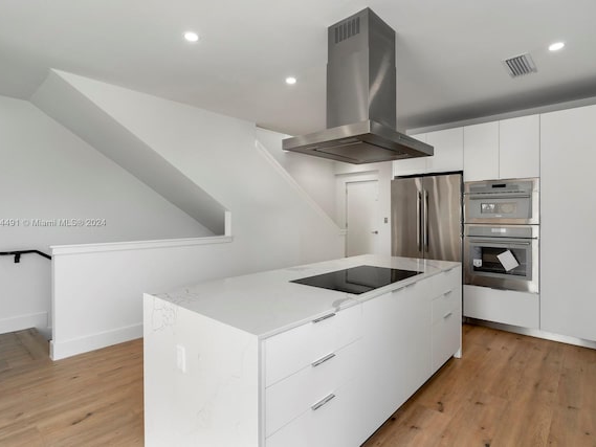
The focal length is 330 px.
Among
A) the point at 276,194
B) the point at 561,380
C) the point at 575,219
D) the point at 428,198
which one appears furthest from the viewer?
the point at 276,194

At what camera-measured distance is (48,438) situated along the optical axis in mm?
1897

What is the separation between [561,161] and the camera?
301cm

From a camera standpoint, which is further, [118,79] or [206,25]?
[118,79]

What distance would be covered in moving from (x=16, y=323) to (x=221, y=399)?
142 inches

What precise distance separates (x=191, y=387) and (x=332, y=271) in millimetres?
1257

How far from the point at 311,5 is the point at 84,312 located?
309cm

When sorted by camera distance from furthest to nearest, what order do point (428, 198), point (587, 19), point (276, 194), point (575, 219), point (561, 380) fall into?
point (276, 194), point (428, 198), point (575, 219), point (561, 380), point (587, 19)

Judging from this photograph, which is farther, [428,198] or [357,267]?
[428,198]

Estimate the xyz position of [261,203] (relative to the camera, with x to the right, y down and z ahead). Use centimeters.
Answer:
(-48, -26, 441)

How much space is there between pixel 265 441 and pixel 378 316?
85 cm

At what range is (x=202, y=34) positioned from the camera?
2.27 metres

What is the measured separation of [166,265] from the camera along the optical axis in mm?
3530

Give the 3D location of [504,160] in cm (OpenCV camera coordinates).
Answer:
(212, -65, 334)

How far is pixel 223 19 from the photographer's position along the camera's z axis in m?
2.10

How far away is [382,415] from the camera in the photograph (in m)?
1.81

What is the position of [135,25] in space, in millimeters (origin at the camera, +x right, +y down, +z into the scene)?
(-1054, -1289, 2185)

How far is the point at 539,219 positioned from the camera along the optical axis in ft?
10.3

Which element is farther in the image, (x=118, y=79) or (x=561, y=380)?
(x=118, y=79)

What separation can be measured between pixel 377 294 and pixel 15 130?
13.4 ft

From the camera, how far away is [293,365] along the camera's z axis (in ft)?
4.19

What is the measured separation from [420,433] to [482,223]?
240 centimetres

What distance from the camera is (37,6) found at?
6.56ft
